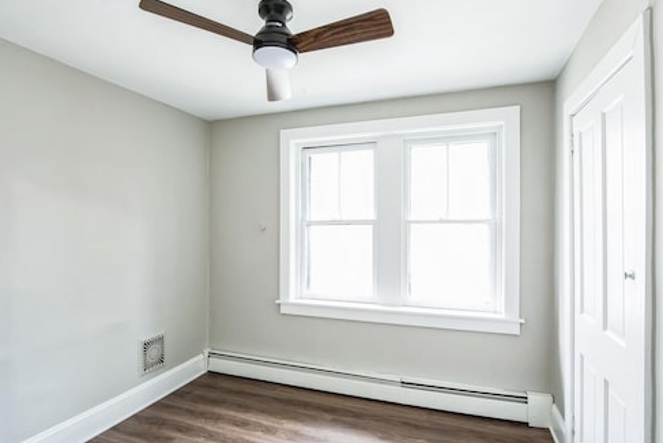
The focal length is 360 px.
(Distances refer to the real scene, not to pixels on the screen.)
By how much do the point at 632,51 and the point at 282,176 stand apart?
97.0 inches

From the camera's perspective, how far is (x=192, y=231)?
332 centimetres

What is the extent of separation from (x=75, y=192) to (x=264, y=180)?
1412 mm

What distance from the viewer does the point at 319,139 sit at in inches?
124

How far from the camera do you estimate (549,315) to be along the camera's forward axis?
8.06ft

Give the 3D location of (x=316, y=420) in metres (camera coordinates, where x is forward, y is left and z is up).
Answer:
(2.56, 0.11, -1.42)

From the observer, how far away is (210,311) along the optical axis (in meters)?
3.48

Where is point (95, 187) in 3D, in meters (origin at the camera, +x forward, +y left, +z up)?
(2.48, 1.59, 0.23)

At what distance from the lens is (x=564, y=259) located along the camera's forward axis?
84.8 inches

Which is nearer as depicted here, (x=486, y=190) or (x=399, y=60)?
(x=399, y=60)

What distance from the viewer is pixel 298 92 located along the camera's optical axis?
8.95 ft

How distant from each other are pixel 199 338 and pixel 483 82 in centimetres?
321

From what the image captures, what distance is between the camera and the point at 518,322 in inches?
98.7

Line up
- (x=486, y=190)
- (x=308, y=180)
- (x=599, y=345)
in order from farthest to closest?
(x=308, y=180), (x=486, y=190), (x=599, y=345)

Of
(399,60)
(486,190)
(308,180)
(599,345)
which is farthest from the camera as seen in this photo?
(308,180)

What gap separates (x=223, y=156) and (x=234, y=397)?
2.13m

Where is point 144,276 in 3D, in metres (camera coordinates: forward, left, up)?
(2.85, 1.46, -0.43)

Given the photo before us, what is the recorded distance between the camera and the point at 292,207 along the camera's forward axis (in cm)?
322

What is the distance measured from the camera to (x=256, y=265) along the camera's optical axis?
3319 mm

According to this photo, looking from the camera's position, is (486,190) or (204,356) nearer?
(486,190)

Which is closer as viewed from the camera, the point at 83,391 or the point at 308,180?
the point at 83,391

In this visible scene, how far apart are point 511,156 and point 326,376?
225cm

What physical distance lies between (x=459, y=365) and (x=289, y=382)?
144 cm
